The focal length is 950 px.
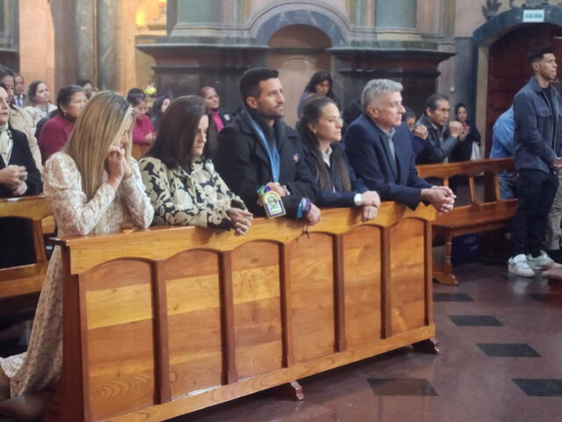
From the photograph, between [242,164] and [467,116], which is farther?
[467,116]

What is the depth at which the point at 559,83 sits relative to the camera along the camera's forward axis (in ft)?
32.7

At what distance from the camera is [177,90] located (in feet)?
32.9

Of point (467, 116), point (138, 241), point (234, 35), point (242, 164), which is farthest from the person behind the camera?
point (467, 116)

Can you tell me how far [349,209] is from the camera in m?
4.76

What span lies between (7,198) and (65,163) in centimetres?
129

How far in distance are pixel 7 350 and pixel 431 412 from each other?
240 centimetres

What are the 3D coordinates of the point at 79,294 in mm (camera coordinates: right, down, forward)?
(-771, 321, 3629)

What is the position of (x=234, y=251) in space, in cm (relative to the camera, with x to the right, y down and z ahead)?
(-21, 18, 422)

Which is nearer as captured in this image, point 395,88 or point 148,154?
point 148,154

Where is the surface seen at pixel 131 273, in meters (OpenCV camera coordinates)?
(-0.60, 0.25, 3.82)

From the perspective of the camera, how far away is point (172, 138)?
421cm

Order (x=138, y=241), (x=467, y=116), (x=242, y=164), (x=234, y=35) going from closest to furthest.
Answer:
(x=138, y=241), (x=242, y=164), (x=234, y=35), (x=467, y=116)

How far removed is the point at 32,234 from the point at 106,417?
163 cm

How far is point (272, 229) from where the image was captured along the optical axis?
4379 millimetres

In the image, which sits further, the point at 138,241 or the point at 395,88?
the point at 395,88

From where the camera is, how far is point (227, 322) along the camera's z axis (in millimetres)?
4176

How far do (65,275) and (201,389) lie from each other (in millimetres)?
851

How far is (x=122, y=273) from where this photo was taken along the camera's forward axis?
12.4ft

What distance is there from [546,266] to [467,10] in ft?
24.7

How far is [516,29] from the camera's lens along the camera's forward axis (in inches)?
544

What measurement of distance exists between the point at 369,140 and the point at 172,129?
1426 mm

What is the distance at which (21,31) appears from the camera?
1430 centimetres
